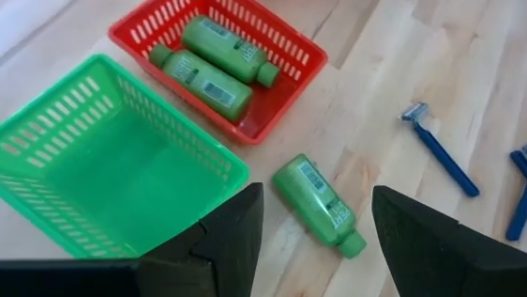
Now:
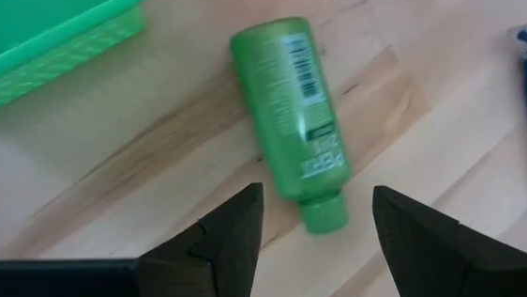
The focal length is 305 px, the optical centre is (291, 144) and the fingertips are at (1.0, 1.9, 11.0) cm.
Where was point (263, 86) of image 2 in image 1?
[298, 192]
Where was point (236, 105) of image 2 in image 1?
[286, 207]
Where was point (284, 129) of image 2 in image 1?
[315, 208]
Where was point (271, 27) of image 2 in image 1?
[290, 164]
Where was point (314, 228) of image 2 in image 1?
[349, 256]
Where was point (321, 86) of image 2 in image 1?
[323, 181]
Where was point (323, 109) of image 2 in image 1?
[329, 191]
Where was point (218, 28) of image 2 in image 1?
[261, 173]
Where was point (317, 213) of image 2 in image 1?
[347, 246]
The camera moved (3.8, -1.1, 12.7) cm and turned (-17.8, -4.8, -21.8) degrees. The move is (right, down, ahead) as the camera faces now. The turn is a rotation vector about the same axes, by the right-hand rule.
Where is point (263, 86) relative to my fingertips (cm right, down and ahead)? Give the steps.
Match in image 1: (298, 192)
Lens distortion: small
Without the rotation = (298, 192) rotated by (17.8, 4.8, 21.8) degrees = (323, 103)
Shift in x = 323 - 263 = 60 px
Pixels from centre = 323 - 291 = 32 px
Depth = (focal length × move right - pixels from centre × move ahead) / shift = (305 × 3.8 - 32 × 12.7) / 60 = (1159 - 406.4) / 60 = 752.6 / 60 = 12.5 cm
Right of the camera = (x - centre x) × depth / focal length = (263 - 291) × 12.5 / 305 = -1.1 cm
Down from the camera = (y - centre y) × depth / focal length = (86 - 144) × 12.5 / 305 = -2.4 cm
From the fingertips = (right, down, depth) - fingertips = (-1.1, -2.4, 12.5) - (1.0, 1.9, 11.0) = (-2.1, -4.3, 1.5) cm
Between the fingers? no
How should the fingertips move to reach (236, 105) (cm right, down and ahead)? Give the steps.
Match in image 1: (286, 207)
Lens distortion: small
Without the rotation = (286, 207) rotated by (17.8, 4.8, 21.8) degrees = (306, 112)
Shift in x = 306 - 236 = 70 px
Pixels from centre = 306 - 291 = 15 px
Depth = (focal length × move right - pixels from centre × move ahead) / shift = (305 × 3.8 - 15 × 12.7) / 70 = (1159 - 190.5) / 70 = 968.5 / 70 = 13.8 cm
Right of the camera = (x - centre x) × depth / focal length = (236 - 291) × 13.8 / 305 = -2.5 cm
Down from the camera = (y - centre y) × depth / focal length = (105 - 144) × 13.8 / 305 = -1.8 cm
From the fingertips = (right, down, depth) - fingertips = (-2.5, -1.8, 13.8) - (1.0, 1.9, 11.0) = (-3.5, -3.7, 2.8) cm
Between the fingers? no
